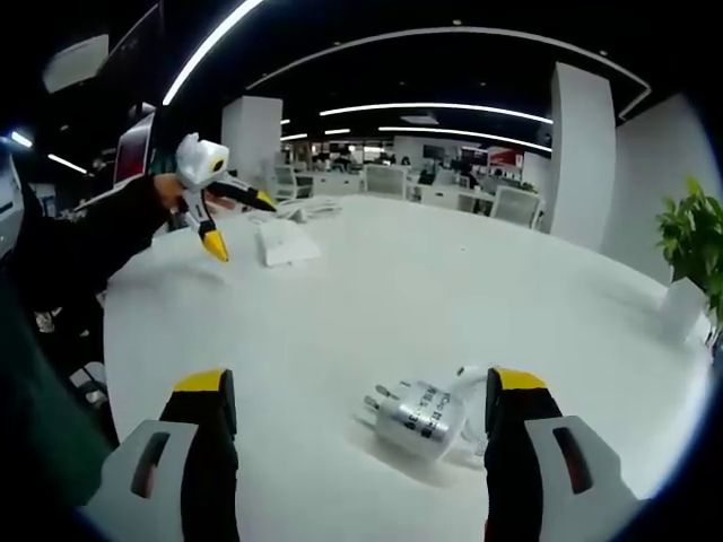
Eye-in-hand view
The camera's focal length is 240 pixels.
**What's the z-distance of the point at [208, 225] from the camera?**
The camera sees the point at [208, 225] at a depth of 11.8 in.

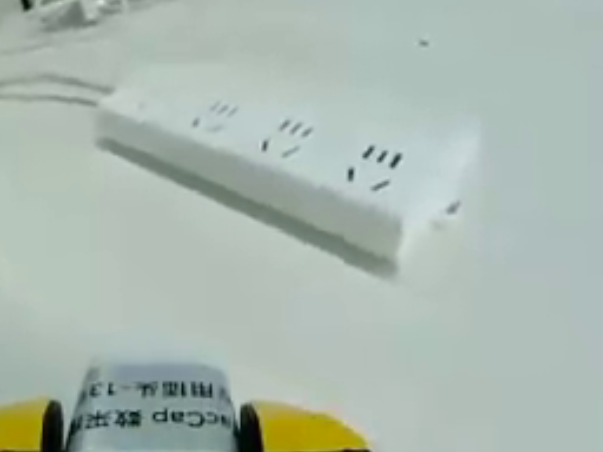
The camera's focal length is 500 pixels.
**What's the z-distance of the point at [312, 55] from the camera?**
The camera sees the point at [312, 55] at a depth of 15.3 in.

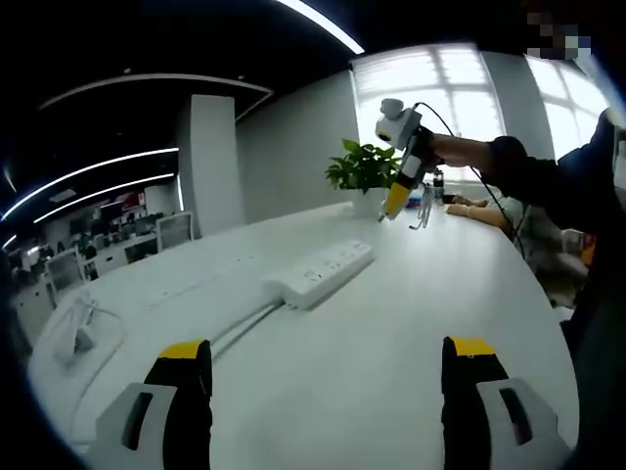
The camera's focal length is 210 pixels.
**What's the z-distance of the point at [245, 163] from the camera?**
The camera sees the point at [245, 163] at a depth of 133.5 in.

